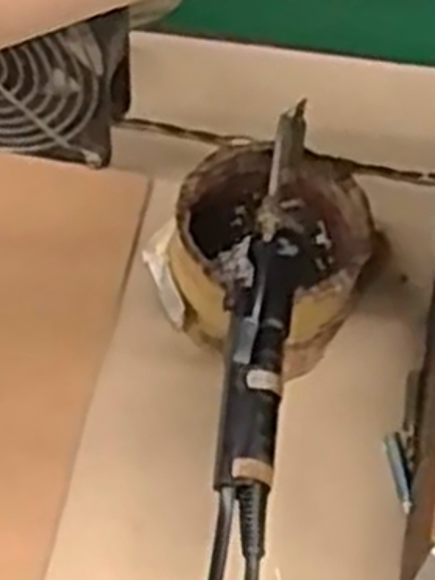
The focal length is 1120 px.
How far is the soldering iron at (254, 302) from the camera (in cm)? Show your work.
Edge pixels: (283, 113), (225, 545)
Real span across the view ≈ 17.1 cm
Apparent span = √((283 − 225)² + (545 − 113)²) = 436 px
Distance = focal length × real span / apparent span = 1120 × 17.1 / 436 = 43.9 cm
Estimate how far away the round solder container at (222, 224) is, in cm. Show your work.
Edge pixels: (304, 155), (223, 351)
Real span across the view ≈ 9.1 cm
Apparent span = √((304 − 223)² + (351 − 155)²) = 212 px
Distance = focal length × real span / apparent span = 1120 × 9.1 / 212 = 48.1 cm
